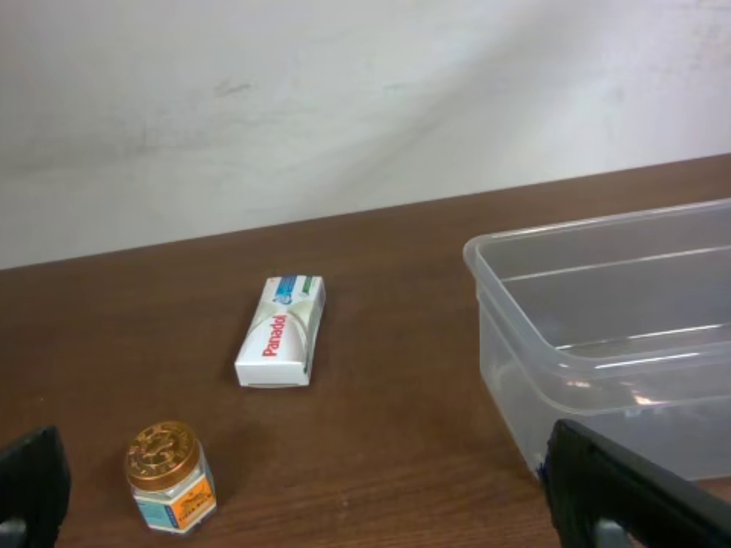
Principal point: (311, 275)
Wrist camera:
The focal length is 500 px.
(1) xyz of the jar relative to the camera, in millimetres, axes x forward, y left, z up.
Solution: [248, 72, -100]
